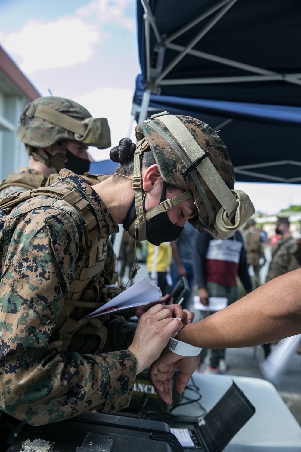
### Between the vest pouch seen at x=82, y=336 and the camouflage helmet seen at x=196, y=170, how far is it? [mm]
428

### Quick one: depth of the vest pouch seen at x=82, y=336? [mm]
1008

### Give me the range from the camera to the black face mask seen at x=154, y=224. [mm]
988

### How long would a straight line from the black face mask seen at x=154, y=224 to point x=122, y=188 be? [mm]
103

